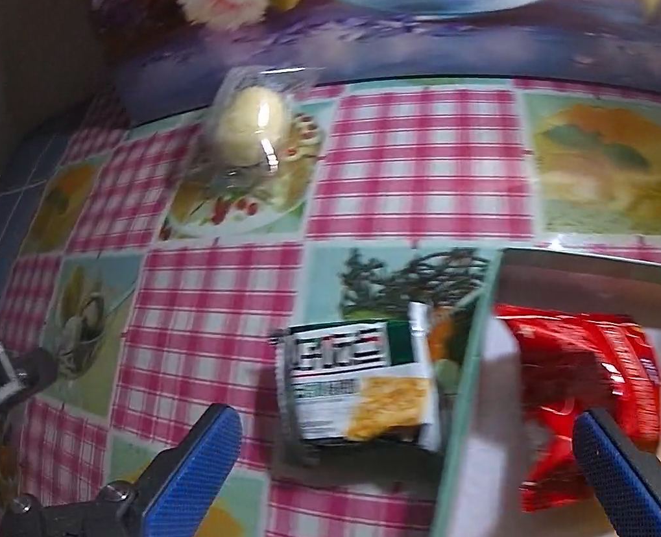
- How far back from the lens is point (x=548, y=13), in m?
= 0.193
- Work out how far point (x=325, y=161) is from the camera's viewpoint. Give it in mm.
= 249
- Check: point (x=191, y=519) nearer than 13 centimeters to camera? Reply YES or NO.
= YES
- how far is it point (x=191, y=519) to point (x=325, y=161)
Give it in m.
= 0.215
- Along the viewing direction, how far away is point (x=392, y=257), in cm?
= 20.2
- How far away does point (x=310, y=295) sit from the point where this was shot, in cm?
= 20.8
